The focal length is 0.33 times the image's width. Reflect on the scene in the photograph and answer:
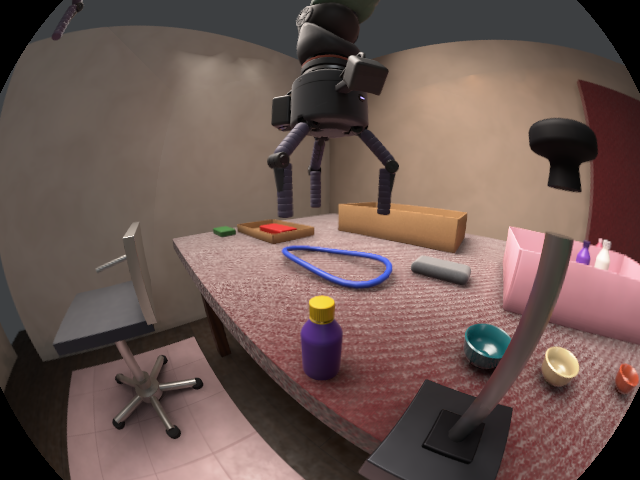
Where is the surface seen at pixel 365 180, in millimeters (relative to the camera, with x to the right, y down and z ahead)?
(422, -551, 1882)

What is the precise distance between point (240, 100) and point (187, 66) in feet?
1.727

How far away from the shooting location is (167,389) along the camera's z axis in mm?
682

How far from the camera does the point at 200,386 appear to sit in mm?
791

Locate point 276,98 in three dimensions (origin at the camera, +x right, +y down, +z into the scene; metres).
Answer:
(-0.048, -0.156, 0.195)

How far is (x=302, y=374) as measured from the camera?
0.717 feet

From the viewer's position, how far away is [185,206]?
4.018 ft

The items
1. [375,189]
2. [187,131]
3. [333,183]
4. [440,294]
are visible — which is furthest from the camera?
[333,183]

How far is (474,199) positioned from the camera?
123.8 cm

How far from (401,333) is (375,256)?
10.98 inches

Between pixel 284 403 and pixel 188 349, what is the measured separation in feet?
2.407

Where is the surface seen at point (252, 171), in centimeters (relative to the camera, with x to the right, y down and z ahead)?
(-52.9, -53.7, 154.7)

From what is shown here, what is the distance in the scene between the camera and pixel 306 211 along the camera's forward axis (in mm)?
2034

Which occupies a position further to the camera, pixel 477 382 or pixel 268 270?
pixel 268 270

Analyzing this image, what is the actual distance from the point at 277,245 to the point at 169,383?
936mm

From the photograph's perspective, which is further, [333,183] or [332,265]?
[333,183]

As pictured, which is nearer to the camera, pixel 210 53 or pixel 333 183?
pixel 210 53

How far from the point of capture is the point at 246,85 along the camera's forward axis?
1.309 metres

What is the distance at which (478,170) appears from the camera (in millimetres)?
1170

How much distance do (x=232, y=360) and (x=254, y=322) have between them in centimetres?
101.6

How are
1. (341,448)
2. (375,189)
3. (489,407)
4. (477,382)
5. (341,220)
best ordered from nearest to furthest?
1. (489,407)
2. (477,382)
3. (341,448)
4. (341,220)
5. (375,189)

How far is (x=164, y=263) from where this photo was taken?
1.168 metres

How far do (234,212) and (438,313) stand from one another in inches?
59.05
